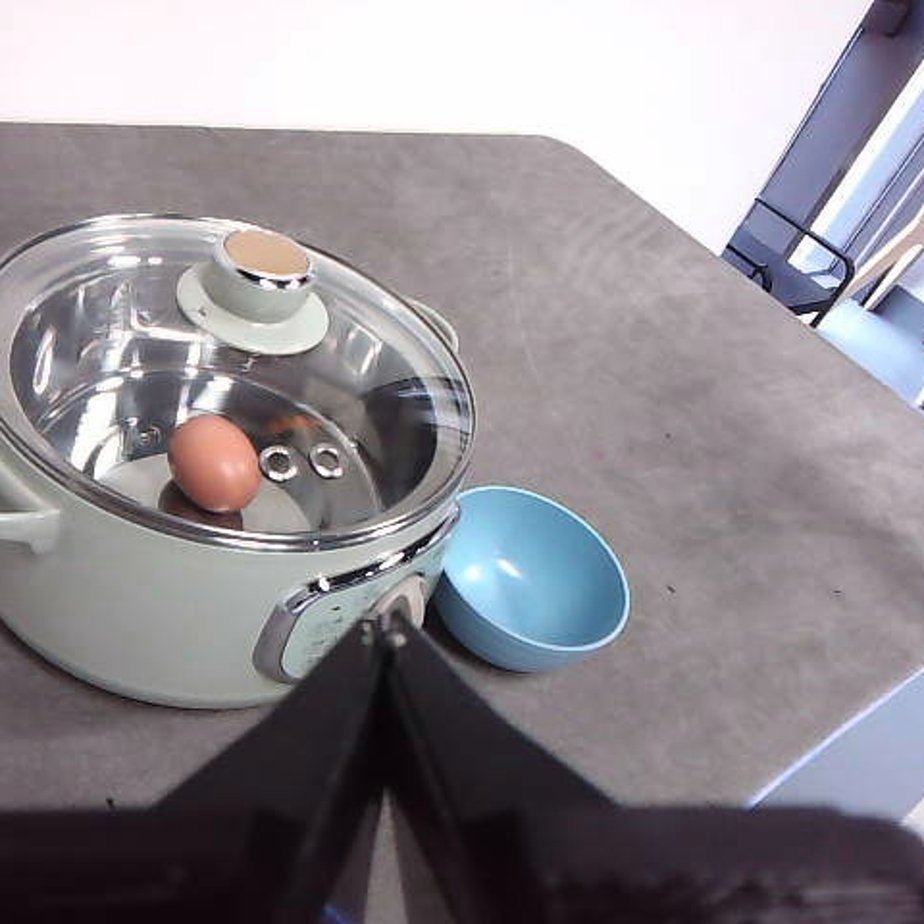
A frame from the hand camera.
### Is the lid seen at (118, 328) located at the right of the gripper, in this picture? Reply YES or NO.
NO

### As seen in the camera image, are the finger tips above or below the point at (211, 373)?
below

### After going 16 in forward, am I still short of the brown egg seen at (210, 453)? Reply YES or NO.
NO

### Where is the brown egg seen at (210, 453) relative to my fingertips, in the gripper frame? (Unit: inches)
left by 3.4; down by 3.0; forward by 11.7

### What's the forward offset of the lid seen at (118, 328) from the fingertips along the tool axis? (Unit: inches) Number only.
13.8

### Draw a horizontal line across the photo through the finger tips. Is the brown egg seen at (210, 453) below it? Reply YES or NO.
NO

